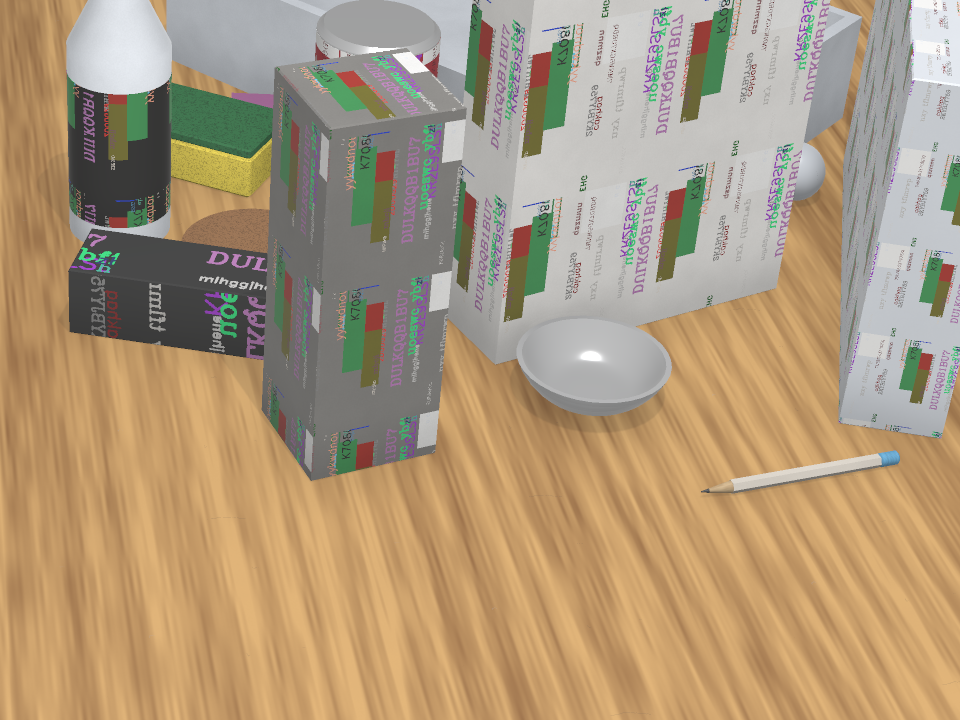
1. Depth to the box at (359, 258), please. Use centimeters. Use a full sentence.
The camera sees the box at (359, 258) at a depth of 106.1 cm.
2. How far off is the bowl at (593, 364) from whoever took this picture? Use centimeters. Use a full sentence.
From where the picture was taken, the bowl at (593, 364) is about 122.8 cm away.
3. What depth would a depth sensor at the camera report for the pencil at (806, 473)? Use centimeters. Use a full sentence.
The pencil at (806, 473) lies at roughly 115.7 cm from the camera.
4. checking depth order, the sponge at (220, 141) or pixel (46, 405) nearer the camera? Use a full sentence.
The nearer to the camera, of the sponge at (220, 141) and pixel (46, 405), is pixel (46, 405).
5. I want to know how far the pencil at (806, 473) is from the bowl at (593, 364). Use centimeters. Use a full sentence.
The pencil at (806, 473) and the bowl at (593, 364) sit about 14.0 cm from each other.
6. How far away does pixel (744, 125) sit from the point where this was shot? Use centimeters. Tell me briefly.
Judging by eye, pixel (744, 125) is 123.2 cm from the camera.
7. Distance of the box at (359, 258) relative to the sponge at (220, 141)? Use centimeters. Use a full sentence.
The distance of the sponge at (220, 141) from the box at (359, 258) is about 31.0 cm.
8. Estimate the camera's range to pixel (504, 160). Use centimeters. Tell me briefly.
The image puts pixel (504, 160) at a depth of 116.6 cm.
